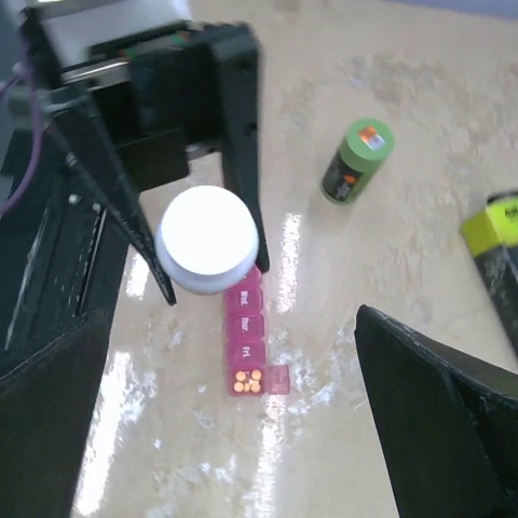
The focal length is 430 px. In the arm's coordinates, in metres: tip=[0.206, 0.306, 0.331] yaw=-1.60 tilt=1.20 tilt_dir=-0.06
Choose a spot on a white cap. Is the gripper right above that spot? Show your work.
White cap: pixel (206, 242)
Where the gripper would land: (215, 376)
Gap right in the image ≈ -0.009 m
Gap up in the image ≈ 0.036 m
Image right, in the arm's axes = (cos(yaw), sin(yaw)) = (cos(-1.60), sin(-1.60)) = (-0.029, -1.000)
Image up, in the arm's axes = (-sin(yaw), cos(yaw)) = (1.000, -0.029)
Move = gap right * image right + gap up * image up = -0.009 * (-0.029, -1.000) + 0.036 * (1.000, -0.029) = (0.036, 0.008) m
Target = tip + move = (0.206, 0.306) + (0.036, 0.008) = (0.242, 0.314) m
Length of the move = sqrt(0.036^2 + 0.008^2) = 0.037 m
Lined up (within 0.02 m)? 0.037 >= 0.02, so no
